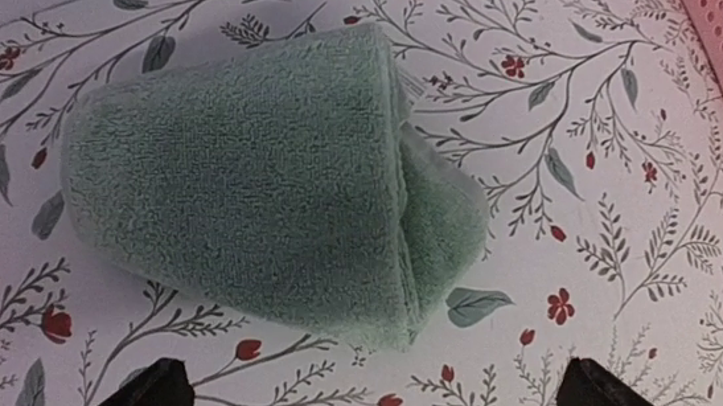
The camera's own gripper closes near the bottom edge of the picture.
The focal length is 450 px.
[INFO] the towel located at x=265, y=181 axial distance ahead of gripper: 6.6 cm
[INFO] Cam view up-or-down from the gripper axis for the towel: Up
[INFO] side offset from the fingertips to the towel: Left by 3.7 cm
